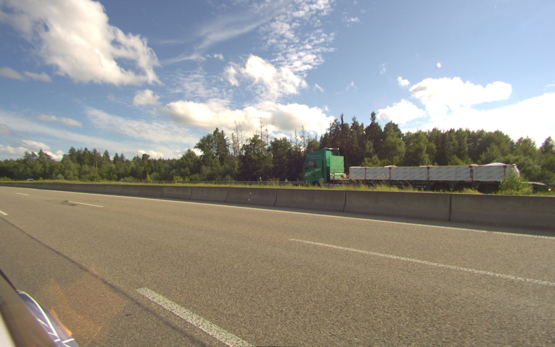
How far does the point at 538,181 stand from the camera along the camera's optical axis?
15797 millimetres

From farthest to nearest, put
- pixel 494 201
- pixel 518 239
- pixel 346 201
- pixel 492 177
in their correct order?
pixel 492 177, pixel 346 201, pixel 494 201, pixel 518 239

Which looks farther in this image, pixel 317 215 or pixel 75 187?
pixel 75 187

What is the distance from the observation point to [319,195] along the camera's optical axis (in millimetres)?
11836

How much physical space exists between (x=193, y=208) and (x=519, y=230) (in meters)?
11.3

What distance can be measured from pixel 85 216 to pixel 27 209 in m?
5.49

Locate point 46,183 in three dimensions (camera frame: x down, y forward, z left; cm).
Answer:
(157, 4205, 3300)

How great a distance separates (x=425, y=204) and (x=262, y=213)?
18.3 ft

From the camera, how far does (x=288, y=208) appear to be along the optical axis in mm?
12556

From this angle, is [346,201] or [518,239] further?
[346,201]

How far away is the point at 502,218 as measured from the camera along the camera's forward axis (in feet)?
25.8

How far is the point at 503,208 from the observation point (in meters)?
7.94

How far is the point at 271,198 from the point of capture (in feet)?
44.5

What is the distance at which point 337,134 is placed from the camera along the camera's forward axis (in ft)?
258

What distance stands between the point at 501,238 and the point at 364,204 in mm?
4589

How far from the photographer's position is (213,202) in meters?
15.8

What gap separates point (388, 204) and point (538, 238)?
418 centimetres

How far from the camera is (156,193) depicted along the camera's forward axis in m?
20.9

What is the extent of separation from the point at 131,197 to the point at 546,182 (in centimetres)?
2564

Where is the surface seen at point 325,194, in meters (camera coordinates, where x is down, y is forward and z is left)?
(0.87, 11.66, -2.13)

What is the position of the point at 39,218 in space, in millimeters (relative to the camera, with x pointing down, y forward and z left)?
(1654, 10655, 8651)

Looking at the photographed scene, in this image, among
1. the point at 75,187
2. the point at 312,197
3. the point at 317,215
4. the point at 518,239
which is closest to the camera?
the point at 518,239

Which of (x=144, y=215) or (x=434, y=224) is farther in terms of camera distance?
(x=144, y=215)
